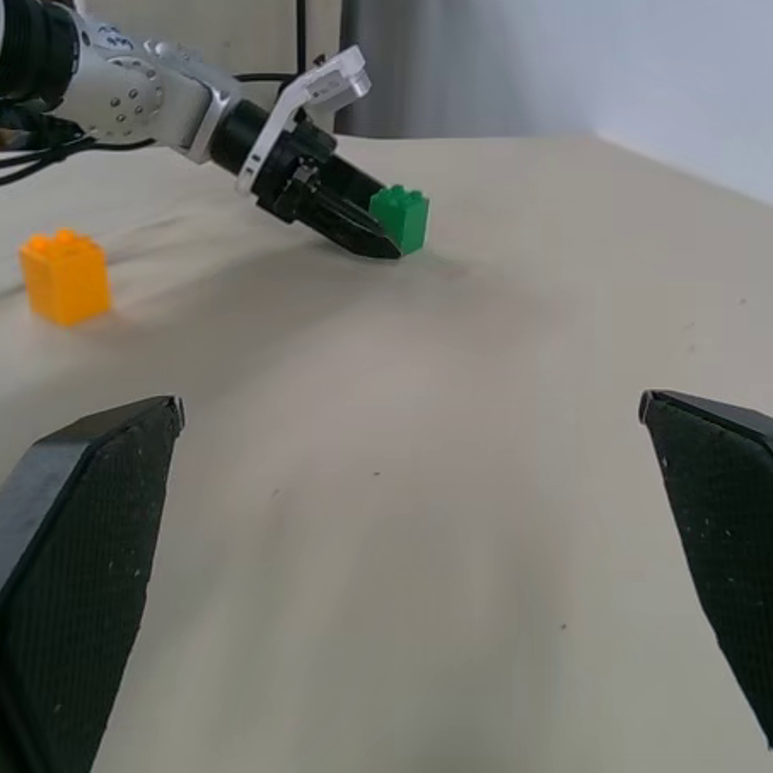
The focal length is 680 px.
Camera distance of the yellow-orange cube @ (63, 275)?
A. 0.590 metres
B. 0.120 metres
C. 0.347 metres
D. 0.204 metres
C. 0.347 metres

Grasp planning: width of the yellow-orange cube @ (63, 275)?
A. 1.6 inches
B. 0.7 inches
A. 1.6 inches

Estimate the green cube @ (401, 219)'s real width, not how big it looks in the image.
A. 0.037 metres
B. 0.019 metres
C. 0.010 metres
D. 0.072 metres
A. 0.037 metres

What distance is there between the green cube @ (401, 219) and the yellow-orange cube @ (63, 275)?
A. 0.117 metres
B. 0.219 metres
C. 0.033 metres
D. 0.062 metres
B. 0.219 metres

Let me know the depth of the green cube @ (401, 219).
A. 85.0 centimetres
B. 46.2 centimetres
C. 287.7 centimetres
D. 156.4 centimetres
B. 46.2 centimetres

